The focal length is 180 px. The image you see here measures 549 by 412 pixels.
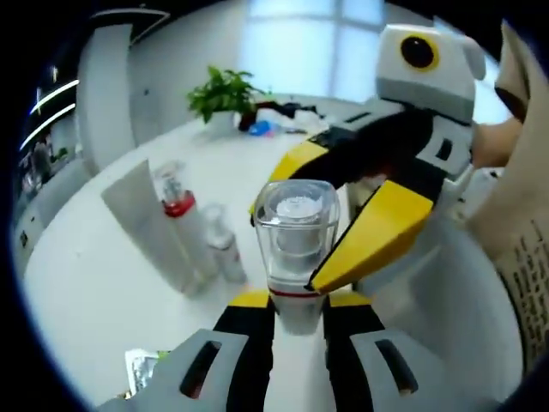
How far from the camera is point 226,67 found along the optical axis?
158.8 cm

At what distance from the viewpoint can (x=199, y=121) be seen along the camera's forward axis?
1211 mm

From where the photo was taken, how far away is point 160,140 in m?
0.831

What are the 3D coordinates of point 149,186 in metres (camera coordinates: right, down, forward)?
(-0.131, -0.022, 0.128)

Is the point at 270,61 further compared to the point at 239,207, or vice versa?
the point at 270,61

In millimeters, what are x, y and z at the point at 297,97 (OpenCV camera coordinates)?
(59, -1312, 1811)

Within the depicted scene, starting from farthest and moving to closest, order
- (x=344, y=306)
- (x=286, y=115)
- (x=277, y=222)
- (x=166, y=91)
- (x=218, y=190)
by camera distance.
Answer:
(x=166, y=91) > (x=286, y=115) > (x=218, y=190) > (x=344, y=306) > (x=277, y=222)

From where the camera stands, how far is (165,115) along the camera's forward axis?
1931 mm

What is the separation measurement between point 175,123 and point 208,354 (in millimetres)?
2916

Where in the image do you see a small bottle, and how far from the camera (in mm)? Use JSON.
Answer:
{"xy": [226, 245], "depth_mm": 181}

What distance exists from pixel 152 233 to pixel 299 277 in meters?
0.150

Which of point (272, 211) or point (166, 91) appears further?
point (166, 91)

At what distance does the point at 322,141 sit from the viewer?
0.287 ft

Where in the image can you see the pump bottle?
(296, 248)

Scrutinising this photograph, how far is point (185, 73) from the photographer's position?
157.7 cm

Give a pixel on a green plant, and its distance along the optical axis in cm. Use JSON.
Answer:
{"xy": [226, 90], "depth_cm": 68.8}

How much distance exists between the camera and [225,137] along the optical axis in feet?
2.577

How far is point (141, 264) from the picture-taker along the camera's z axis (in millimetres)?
227

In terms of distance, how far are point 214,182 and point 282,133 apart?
53.7 cm

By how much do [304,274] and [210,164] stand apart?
0.573m

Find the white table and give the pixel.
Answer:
[93, 283]
